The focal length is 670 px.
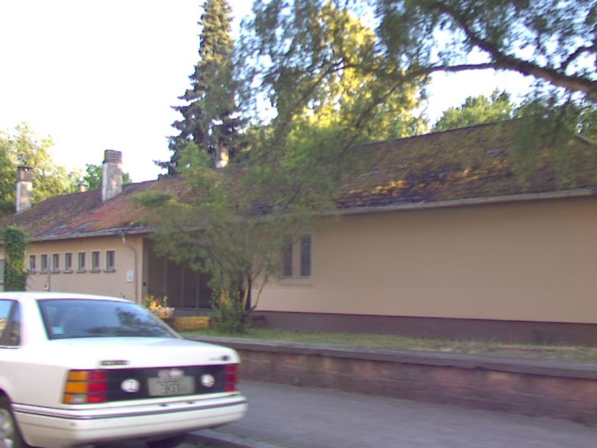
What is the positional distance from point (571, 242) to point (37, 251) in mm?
23958

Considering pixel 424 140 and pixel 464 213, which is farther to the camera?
pixel 424 140

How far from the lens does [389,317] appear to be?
1732cm

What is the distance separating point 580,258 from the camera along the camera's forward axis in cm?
1414

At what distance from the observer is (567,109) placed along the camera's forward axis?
11002mm

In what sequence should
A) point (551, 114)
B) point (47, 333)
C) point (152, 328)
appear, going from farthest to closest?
point (551, 114)
point (152, 328)
point (47, 333)

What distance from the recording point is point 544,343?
1453 centimetres

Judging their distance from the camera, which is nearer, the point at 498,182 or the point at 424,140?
the point at 498,182

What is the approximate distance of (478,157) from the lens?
18.0 m

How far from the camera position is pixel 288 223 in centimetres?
1720

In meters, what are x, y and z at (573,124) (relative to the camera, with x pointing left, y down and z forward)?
(-4.58, -1.60, 11.07)

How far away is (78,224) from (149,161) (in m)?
15.0

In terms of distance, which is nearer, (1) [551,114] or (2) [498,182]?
(1) [551,114]

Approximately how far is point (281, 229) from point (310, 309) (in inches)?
119

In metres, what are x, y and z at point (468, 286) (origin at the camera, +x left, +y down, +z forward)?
(-4.10, 1.46, 15.87)

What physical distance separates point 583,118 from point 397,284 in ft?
25.2

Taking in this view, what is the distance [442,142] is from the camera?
2070 cm

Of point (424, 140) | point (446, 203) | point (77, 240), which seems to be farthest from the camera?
point (77, 240)

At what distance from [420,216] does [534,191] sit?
3.23 metres

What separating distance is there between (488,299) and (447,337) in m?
1.40

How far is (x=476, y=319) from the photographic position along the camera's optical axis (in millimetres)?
15627

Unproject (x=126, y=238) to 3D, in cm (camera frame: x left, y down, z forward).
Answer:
(650, 55, 2551)

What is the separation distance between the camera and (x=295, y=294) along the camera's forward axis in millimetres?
19624
